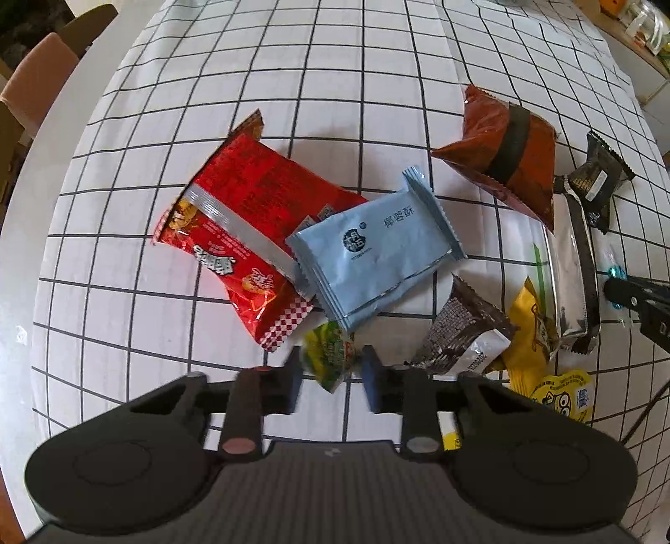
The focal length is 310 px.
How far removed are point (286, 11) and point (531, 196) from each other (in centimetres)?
29.3

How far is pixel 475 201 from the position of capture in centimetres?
18.7

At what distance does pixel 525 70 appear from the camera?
21.8 centimetres

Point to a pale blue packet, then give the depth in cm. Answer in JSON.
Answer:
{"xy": [377, 247], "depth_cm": 15.7}

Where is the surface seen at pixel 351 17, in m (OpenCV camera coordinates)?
(0.021, -0.258, 0.229)

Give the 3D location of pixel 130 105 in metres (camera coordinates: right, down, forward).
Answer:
(-0.184, -0.159, 0.211)

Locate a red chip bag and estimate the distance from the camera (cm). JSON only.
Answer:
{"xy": [243, 234], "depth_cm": 15.1}

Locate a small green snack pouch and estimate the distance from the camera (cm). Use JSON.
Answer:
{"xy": [331, 356], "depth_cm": 14.0}

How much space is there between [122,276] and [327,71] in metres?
0.218

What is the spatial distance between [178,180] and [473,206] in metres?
0.201

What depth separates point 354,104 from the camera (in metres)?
0.204

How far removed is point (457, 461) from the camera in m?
0.052

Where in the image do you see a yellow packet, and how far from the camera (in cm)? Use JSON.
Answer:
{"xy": [529, 334], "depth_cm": 13.0}

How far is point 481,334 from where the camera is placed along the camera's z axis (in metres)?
0.130

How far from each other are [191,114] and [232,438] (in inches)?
9.28

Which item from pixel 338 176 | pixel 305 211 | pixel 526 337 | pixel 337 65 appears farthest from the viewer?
pixel 337 65

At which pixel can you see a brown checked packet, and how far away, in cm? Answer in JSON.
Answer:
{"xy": [460, 330], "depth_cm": 14.0}

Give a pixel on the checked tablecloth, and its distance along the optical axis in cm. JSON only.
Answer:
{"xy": [125, 292], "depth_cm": 17.7}

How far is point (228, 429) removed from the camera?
0.064 meters

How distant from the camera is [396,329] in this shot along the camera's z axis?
0.565 feet

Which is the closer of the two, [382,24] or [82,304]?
[82,304]

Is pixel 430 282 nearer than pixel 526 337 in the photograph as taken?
No

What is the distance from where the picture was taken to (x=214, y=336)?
172 mm
